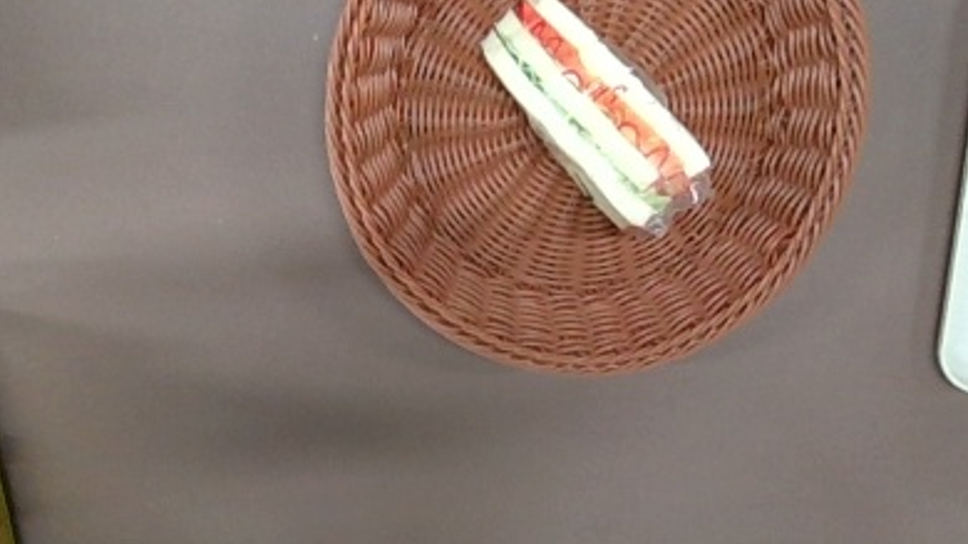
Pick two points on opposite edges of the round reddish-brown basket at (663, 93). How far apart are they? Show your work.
True span ≈ 28.8 cm
Opposite edges: (328, 93), (864, 93)
Apparent span = 864 - 328 = 536 px
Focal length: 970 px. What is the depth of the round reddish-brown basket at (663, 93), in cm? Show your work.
Depth = focal length · true span / apparent span = 970 · 28.8 / 536 = 52.1 cm
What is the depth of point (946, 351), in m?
0.623
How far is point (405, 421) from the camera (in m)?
0.654
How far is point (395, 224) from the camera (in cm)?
56.5
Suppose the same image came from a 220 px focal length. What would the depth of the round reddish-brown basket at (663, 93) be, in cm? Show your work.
Depth = focal length · true span / apparent span = 220 · 28.8 / 536 = 11.8 cm
